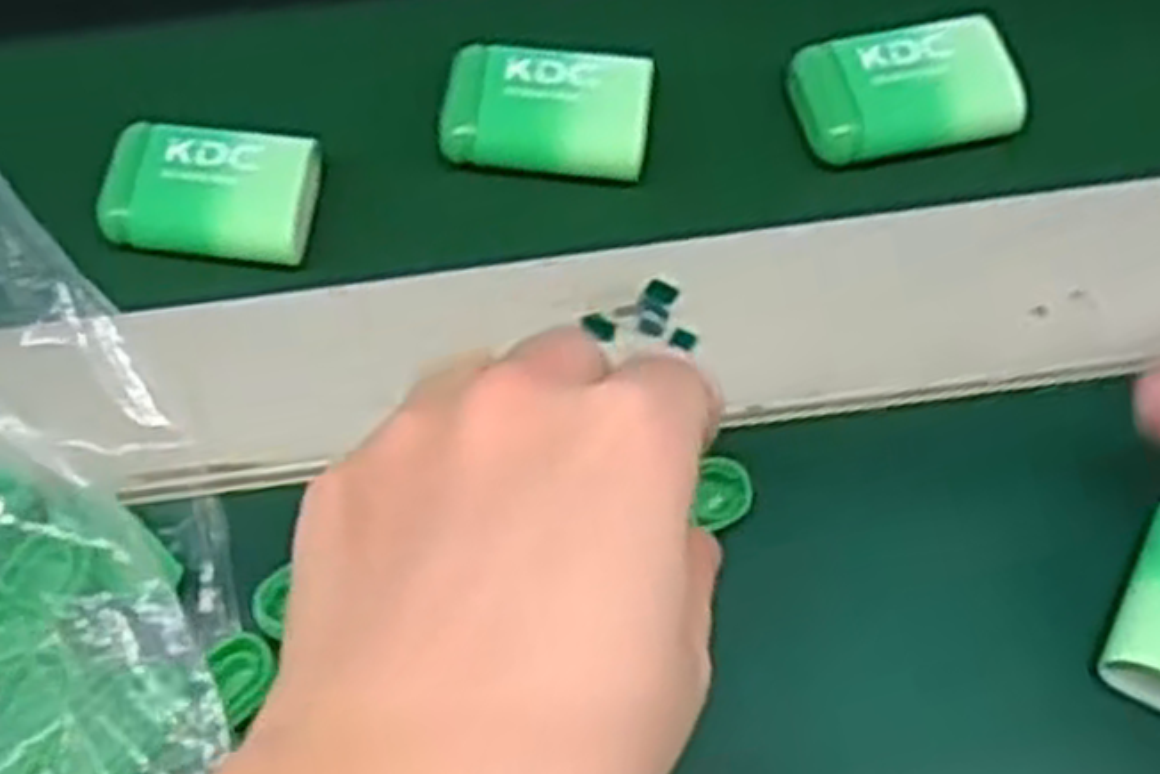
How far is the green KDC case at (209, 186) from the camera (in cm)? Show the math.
Endpoints: (103, 179), (317, 203)
Physical size ≈ 5.3 cm
Size in the image = √((317 − 103)² + (203 − 179)²) = 215 px
Focal length ≈ 1400 px
Distance = focal length × physical size ÷ size in the image = 1400 × 5.3 ÷ 215 = 34.5 cm
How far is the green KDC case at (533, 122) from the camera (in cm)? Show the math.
Endpoints: (442, 101), (649, 122)
Physical size ≈ 5.3 cm
Size in the image = √((649 − 442)² + (122 − 101)²) = 208 px
Distance = focal length × physical size ÷ size in the image = 1400 × 5.3 ÷ 208 = 35.7 cm
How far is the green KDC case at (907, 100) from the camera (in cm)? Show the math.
Endpoints: (792, 109), (1018, 68)
Physical size ≈ 5.8 cm
Size in the image = √((1018 − 792)² + (109 − 68)²) = 230 px
Distance = focal length × physical size ÷ size in the image = 1400 × 5.8 ÷ 230 = 35.3 cm
